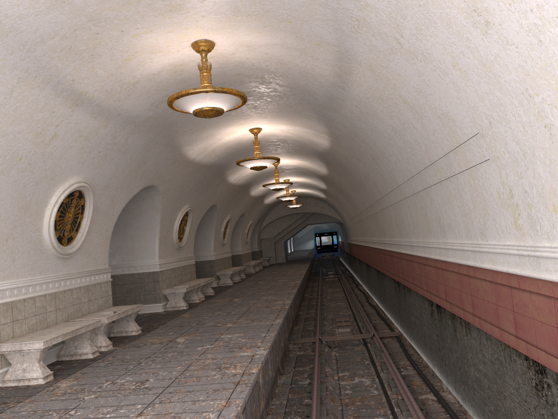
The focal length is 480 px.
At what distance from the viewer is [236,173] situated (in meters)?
15.3

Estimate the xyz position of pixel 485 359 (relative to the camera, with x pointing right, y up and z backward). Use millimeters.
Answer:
(2325, -1688, -5432)

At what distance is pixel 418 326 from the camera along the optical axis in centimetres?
937

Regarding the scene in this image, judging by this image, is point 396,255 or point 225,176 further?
point 225,176

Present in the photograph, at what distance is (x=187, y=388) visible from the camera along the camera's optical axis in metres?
4.97

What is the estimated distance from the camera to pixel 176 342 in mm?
7507

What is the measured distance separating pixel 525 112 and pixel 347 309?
14.4 metres

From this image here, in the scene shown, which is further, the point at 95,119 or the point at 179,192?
the point at 179,192

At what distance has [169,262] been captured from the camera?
12.5m

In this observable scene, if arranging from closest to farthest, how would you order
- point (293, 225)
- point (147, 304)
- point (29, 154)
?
1. point (29, 154)
2. point (147, 304)
3. point (293, 225)

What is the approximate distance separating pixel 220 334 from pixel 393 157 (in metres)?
3.97

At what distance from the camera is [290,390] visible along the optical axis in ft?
26.0

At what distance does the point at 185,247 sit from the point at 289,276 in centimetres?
618

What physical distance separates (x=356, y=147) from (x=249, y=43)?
12.9 feet

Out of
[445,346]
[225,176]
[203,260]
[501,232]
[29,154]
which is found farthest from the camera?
[203,260]

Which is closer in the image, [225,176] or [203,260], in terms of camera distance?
[225,176]

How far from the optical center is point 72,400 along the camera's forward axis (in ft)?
16.2

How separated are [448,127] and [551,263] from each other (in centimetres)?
179

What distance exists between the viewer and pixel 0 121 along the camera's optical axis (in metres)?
5.28

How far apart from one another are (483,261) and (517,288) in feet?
2.51

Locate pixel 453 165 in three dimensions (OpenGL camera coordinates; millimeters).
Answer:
(1841, 470, -5111)

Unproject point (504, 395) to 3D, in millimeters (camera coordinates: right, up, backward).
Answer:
(2301, -1890, -4923)

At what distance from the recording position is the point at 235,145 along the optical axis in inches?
479
